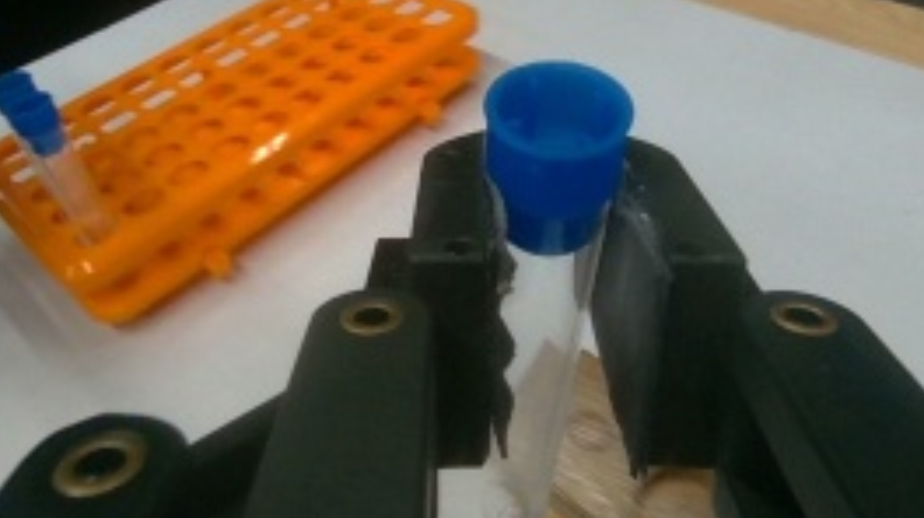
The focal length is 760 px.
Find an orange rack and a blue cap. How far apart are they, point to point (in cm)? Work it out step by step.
Orange rack: at (215, 134), depth ~ 35.4 cm
Blue cap: at (558, 106), depth ~ 7.5 cm
Difference in the image plane ~ 12.7 cm
Depth difference = 35.4 - 7.5 = 27.9 cm
Straight-line distance = sqrt(difference in the image plane**2 + depth difference**2) = sqrt(12.7**2 + 27.9**2) = 30.7 cm
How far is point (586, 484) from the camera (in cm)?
16.9
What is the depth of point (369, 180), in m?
0.390
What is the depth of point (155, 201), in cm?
32.9
